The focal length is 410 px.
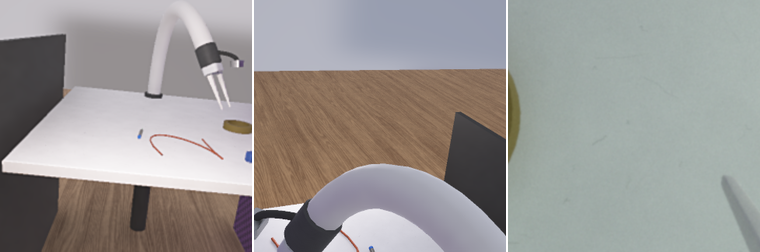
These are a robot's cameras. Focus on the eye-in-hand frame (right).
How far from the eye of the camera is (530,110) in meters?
0.22

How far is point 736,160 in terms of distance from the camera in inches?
9.12

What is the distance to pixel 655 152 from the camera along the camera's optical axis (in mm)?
227

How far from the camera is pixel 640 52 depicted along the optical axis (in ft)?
0.75

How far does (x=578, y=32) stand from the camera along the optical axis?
226 millimetres

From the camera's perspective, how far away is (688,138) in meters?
0.23

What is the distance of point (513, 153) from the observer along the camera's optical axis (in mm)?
219

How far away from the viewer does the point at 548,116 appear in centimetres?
22.2

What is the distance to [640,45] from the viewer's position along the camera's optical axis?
23.0cm

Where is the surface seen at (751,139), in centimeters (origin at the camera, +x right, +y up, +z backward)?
(6.3, -0.7, -23.3)
